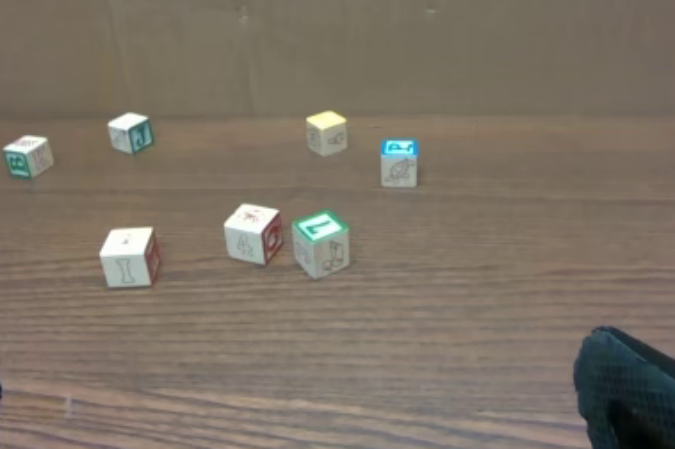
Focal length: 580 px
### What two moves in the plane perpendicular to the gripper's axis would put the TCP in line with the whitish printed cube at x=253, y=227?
left: 35 millimetres, then down: 150 millimetres

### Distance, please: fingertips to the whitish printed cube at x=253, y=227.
311 millimetres

